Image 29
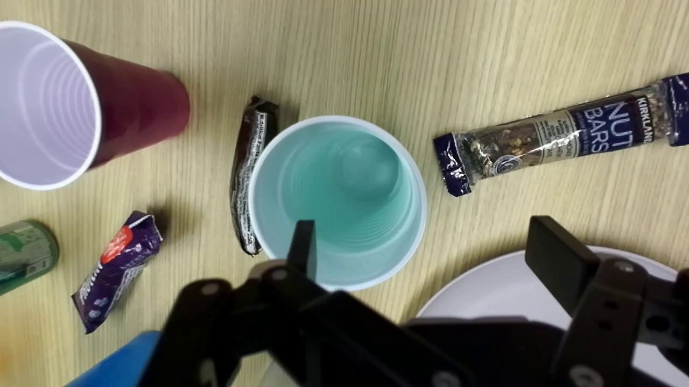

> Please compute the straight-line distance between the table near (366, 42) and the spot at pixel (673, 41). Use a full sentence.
Taking depth into account, the table near (366, 42) and the spot at pixel (673, 41) are 21.0cm apart.
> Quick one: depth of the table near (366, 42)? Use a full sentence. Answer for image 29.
The picture puts the table near (366, 42) at a depth of 29.9cm.
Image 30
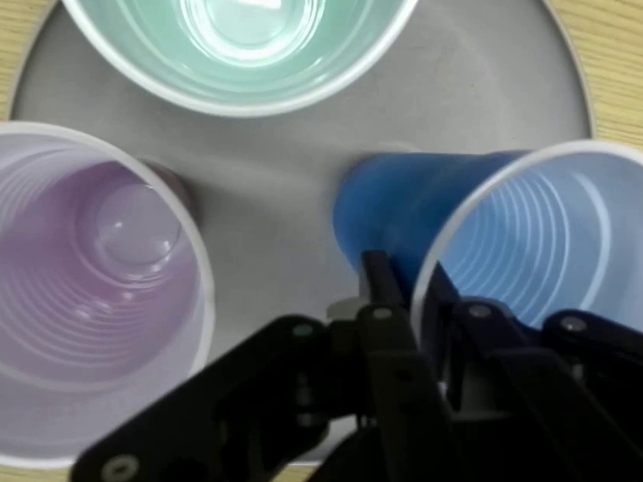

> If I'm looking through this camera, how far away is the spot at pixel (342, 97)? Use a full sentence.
Seen from the camera, the spot at pixel (342, 97) lies at a depth of 26.2cm.
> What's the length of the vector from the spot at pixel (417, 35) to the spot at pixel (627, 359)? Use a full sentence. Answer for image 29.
Measured point to point, the spot at pixel (417, 35) and the spot at pixel (627, 359) are 26.6cm apart.
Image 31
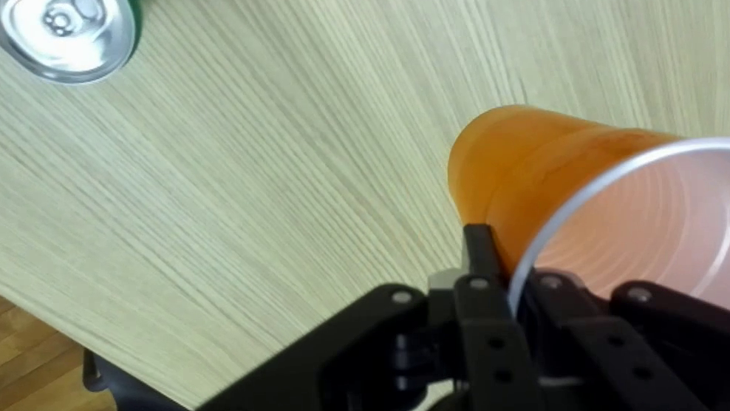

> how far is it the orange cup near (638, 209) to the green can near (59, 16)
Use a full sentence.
The distance from the orange cup near (638, 209) to the green can near (59, 16) is 24.3cm.
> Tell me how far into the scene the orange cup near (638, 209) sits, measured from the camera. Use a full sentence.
By my estimate, the orange cup near (638, 209) is 20.6cm from the camera.
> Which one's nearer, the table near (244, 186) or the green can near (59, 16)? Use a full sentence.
Comparing the table near (244, 186) with the green can near (59, 16), the nearer to the camera is the green can.
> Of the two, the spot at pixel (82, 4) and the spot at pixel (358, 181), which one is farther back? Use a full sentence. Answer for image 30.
Depth comparison of the spot at pixel (82, 4) and the spot at pixel (358, 181): the farther is the spot at pixel (358, 181).
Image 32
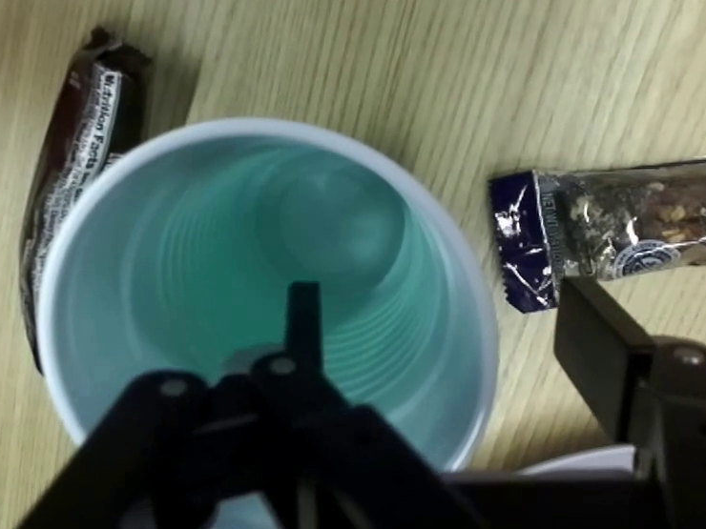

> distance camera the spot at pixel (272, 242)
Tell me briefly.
The spot at pixel (272, 242) sits 24.7cm from the camera.
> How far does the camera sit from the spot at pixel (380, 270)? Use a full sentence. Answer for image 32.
In camera coordinates, the spot at pixel (380, 270) has a depth of 25.3cm.
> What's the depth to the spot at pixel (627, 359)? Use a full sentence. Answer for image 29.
The camera is separated from the spot at pixel (627, 359) by 7.3cm.
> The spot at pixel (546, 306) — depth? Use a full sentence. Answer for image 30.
The range from the camera to the spot at pixel (546, 306) is 20.5cm.
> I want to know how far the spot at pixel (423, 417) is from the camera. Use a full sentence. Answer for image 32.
The spot at pixel (423, 417) lies at roughly 16.4cm from the camera.
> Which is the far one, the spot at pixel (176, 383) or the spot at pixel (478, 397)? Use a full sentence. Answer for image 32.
Of the spot at pixel (176, 383) and the spot at pixel (478, 397), the more remote from the camera is the spot at pixel (478, 397).
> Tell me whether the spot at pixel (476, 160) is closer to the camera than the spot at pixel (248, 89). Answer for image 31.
yes
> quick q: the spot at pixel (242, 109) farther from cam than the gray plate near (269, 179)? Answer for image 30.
no
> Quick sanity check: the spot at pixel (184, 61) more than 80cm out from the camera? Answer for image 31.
no
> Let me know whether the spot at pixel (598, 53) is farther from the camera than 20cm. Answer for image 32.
yes
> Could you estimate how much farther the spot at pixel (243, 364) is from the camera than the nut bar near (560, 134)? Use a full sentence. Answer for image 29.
Taking the nut bar near (560, 134) as the reference, the spot at pixel (243, 364) is farther away by 10.7cm.
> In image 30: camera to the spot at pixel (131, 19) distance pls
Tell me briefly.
The depth of the spot at pixel (131, 19) is 16.0cm.
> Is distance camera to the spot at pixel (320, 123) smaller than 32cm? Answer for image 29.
yes
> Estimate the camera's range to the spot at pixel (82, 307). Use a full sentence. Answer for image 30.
The range from the camera to the spot at pixel (82, 307) is 23.4cm.
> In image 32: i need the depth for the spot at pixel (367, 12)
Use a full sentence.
The camera sees the spot at pixel (367, 12) at a depth of 23.6cm.
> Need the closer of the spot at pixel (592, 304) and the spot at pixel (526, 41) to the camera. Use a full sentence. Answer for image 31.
When the spot at pixel (592, 304) and the spot at pixel (526, 41) are compared by distance to the camera, the closer is the spot at pixel (592, 304).
